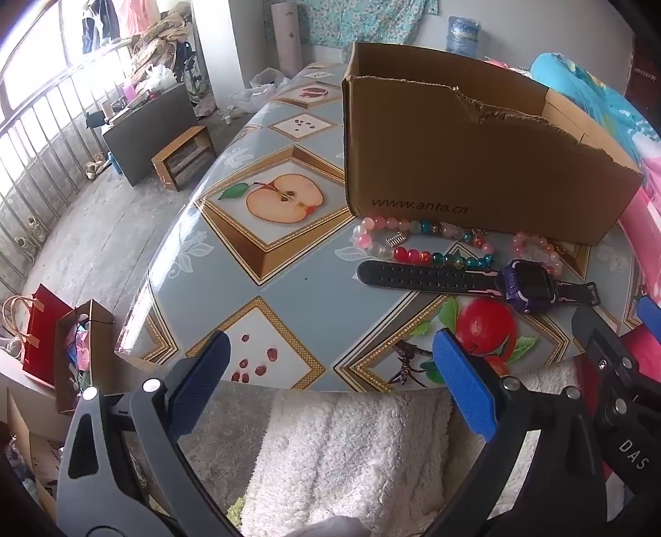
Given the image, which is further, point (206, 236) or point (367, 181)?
point (206, 236)

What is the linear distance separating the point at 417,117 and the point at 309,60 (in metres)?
2.24

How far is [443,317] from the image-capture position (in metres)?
0.15

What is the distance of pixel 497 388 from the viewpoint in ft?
0.20

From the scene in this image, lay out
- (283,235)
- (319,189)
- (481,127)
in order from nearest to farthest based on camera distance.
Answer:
(481,127)
(283,235)
(319,189)

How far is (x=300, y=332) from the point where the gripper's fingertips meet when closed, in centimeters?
3.0

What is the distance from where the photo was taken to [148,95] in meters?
0.89

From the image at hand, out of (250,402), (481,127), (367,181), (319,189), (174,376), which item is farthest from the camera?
(250,402)

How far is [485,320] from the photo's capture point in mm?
148

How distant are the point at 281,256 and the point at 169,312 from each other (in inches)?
3.83

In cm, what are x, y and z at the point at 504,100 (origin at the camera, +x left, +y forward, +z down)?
(-25.6, 25.4, -24.3)

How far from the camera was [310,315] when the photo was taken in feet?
0.52

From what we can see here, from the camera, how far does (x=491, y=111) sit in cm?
10.4

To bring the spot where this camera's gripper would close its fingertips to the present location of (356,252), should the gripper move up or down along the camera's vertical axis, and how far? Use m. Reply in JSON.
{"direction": "up", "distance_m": 0.043}

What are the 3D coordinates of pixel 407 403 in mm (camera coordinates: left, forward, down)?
(-50, 147, 94)

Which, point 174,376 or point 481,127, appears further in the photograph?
point 481,127

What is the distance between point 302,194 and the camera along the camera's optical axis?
0.22 metres

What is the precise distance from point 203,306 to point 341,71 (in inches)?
23.34

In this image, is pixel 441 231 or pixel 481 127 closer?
pixel 481 127

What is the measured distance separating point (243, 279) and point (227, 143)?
133.4cm

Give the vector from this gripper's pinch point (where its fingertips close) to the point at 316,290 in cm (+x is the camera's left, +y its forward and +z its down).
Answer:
(1.1, 3.8, -1.7)

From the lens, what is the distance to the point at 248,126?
315 millimetres

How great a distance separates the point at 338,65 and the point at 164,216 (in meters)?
0.90

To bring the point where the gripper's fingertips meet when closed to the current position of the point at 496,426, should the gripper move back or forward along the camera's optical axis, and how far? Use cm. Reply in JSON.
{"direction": "back", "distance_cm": 8.2}

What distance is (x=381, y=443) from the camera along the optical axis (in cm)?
13.3

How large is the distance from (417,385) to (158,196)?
4.347 feet

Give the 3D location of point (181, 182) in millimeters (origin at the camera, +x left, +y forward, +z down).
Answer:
(742, 1041, -397)
